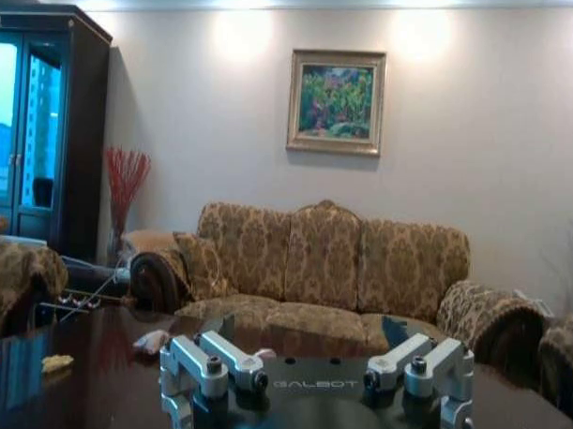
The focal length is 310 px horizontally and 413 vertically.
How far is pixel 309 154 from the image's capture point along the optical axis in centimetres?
265.9

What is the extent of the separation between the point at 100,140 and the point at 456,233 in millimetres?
3162

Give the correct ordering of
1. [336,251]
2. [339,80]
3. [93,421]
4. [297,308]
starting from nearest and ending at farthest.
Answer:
[93,421] < [297,308] < [336,251] < [339,80]

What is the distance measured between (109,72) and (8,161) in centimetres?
103.7

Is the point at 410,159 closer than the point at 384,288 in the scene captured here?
No

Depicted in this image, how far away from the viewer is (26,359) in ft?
2.698

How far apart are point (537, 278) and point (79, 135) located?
3.898 meters

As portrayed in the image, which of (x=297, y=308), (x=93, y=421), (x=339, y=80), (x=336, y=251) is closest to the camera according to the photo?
(x=93, y=421)

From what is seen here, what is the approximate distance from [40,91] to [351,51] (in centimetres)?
272.0

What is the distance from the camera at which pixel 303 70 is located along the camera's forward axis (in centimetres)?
267.6

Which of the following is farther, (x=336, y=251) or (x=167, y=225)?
(x=167, y=225)

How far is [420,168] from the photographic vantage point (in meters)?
2.491

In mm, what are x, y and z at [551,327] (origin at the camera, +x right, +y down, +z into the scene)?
(1173, 375, 1315)

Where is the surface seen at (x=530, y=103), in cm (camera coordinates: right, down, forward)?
(191.9, -65.5, 237.4)

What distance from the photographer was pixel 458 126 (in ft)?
8.061

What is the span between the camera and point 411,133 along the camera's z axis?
2.519 metres

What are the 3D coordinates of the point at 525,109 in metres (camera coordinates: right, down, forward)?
(1.885, -0.623, 2.377)

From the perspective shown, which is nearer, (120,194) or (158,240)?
(158,240)

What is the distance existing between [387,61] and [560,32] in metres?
1.298

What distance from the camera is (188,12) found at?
2922 mm

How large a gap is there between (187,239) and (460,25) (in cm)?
249.9

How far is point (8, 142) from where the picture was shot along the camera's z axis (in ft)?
8.904

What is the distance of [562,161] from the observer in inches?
91.11
